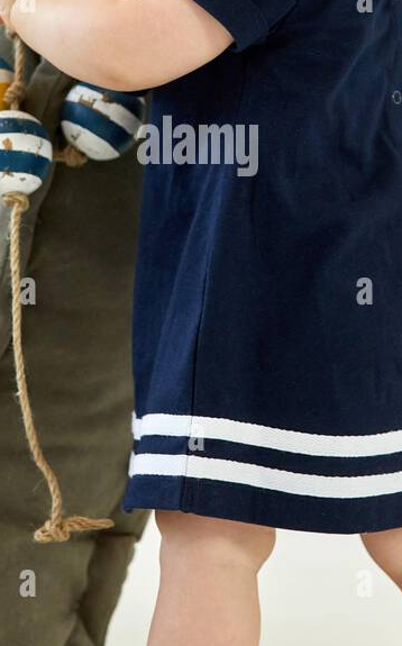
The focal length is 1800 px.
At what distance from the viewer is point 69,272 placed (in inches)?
61.9

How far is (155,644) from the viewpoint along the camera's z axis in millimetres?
1433

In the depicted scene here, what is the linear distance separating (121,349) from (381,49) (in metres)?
0.37

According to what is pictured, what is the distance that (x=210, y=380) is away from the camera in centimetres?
140

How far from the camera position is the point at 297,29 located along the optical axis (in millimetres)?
1392

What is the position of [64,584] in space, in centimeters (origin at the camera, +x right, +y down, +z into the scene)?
(-12, 23, 164)

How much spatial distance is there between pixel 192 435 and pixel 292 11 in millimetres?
336

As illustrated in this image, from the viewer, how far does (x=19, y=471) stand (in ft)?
5.18

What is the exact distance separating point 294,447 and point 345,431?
0.14 ft

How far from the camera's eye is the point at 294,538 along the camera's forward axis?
91.7 inches

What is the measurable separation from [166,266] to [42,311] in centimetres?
16

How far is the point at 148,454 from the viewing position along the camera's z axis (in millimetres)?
1420

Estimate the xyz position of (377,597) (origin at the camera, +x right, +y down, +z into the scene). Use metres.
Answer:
(0.21, 0.32, 2.14)

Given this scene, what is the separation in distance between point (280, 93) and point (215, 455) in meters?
0.28

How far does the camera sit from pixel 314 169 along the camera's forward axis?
1404 millimetres

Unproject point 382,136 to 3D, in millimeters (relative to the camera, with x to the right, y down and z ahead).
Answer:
(147, -151, 1455)

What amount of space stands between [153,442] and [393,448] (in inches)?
7.5

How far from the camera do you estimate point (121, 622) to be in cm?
212
